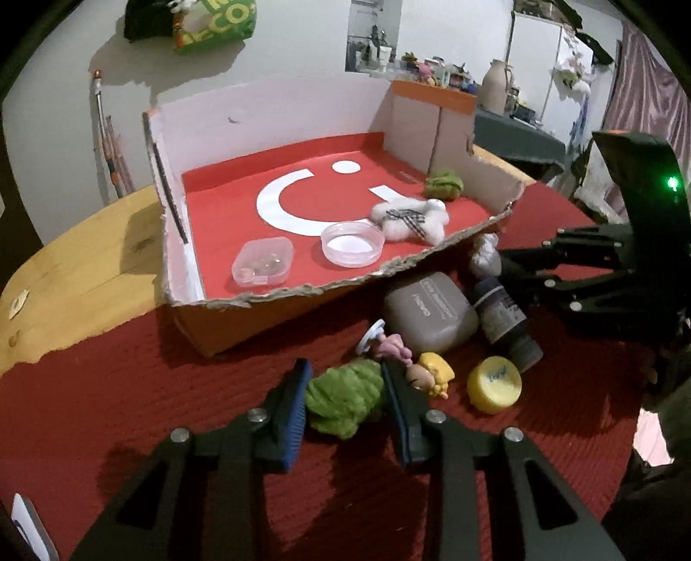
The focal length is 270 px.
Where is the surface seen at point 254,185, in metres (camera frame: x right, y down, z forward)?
(-0.093, -0.114, 0.240)

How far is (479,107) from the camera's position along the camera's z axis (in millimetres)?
900

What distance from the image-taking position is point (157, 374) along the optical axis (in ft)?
0.374

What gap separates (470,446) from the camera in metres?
0.061

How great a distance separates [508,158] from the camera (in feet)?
2.894

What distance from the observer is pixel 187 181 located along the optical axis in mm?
214

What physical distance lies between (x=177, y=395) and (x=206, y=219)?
153mm

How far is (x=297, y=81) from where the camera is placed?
0.673 feet

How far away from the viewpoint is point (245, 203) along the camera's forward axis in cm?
21.7

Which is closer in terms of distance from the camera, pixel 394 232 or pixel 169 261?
pixel 169 261

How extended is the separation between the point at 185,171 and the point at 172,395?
0.214 meters

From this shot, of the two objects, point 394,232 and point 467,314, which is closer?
point 467,314

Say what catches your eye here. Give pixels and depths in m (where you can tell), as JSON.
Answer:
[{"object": "clear lidded tub", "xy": [264, 263]}, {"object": "yellow cap", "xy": [495, 384], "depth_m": 0.111}, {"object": "grey bottle", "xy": [430, 313], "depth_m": 0.128}, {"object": "box", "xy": [281, 298], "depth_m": 0.100}, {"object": "white paper", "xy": [486, 255], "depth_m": 0.160}, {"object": "dark bottle", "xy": [503, 319], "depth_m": 0.125}]

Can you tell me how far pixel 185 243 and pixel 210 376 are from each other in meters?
0.116

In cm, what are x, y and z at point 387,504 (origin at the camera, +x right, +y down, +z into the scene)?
(1.8, 8.7, 8.6)

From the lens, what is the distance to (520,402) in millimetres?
116

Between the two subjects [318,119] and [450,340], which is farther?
[318,119]

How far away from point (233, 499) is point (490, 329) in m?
0.140
